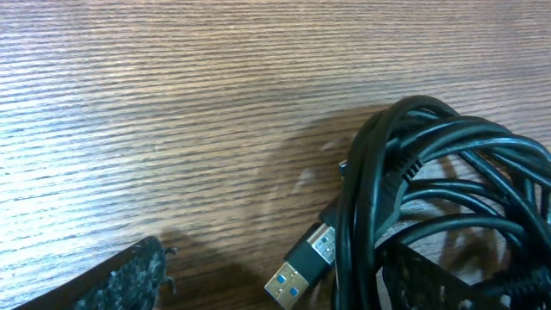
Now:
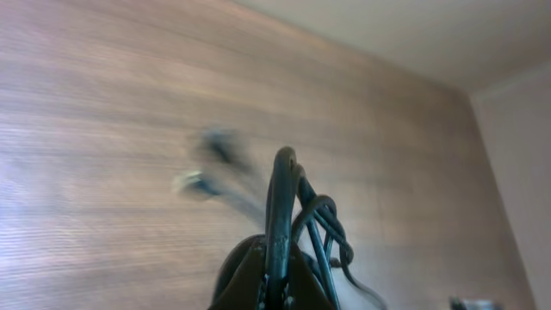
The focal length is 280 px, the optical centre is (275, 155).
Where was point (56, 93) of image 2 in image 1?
out of view
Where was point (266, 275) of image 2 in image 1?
on the gripper
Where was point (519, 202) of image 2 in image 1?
out of view
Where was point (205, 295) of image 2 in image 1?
out of view
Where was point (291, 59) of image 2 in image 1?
out of view
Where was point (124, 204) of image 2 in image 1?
out of view
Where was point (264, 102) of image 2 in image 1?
out of view
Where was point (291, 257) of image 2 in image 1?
on the gripper
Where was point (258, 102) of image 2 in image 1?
out of view
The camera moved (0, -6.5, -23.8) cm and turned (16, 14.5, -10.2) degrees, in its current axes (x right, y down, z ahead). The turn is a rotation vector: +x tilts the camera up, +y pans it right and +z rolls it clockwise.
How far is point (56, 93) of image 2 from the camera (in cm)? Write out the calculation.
Match in image 1: out of view, so can't triangulate
Depth: about 28.2 cm
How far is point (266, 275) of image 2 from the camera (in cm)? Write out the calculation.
Match in image 1: it moves with the camera, so can't triangulate
Depth: about 6.9 cm
